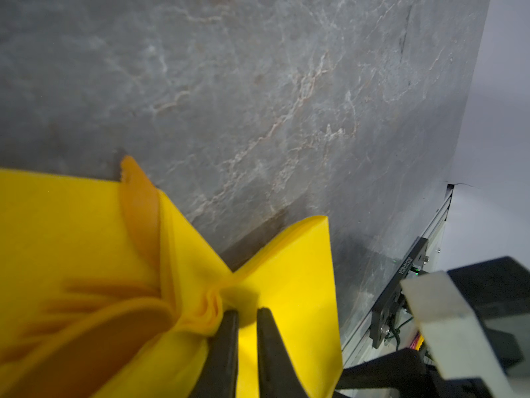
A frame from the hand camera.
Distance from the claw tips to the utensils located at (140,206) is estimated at 6.3 cm.
